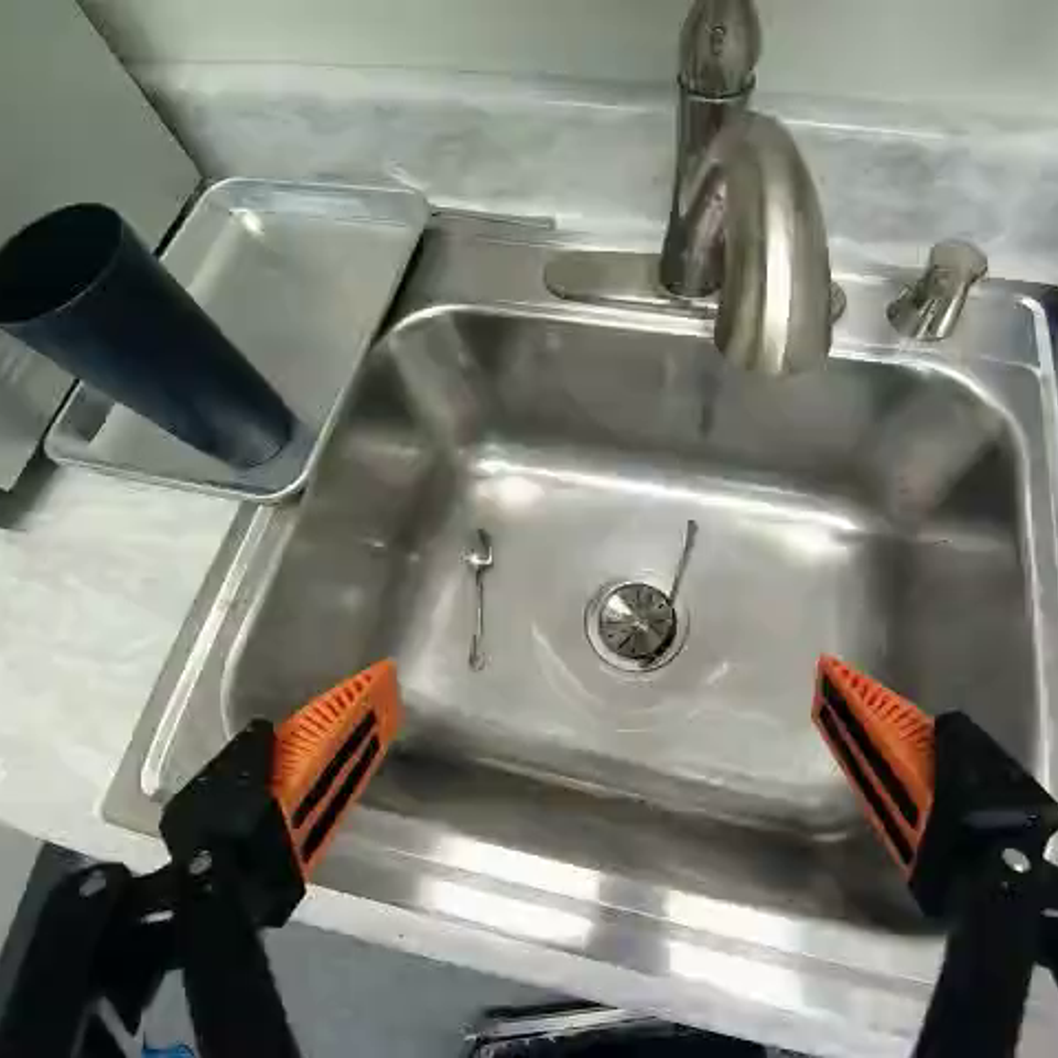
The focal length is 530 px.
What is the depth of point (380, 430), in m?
0.473
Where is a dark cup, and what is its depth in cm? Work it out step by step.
Position in the image: (153, 340)
Endpoints: (101, 391), (193, 299)
Apparent size = √((193 − 101)² + (391 − 299)²) = 130 px
True size ≈ 7.6 cm
Distance from the camera = focal length × true size / apparent size = 530 × 7.6 / 130 = 31.0 cm
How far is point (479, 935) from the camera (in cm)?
30.2
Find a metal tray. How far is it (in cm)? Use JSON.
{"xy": [355, 232], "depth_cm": 50.4}
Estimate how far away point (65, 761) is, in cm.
34.4
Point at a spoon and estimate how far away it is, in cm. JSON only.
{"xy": [479, 558], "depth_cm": 59.3}
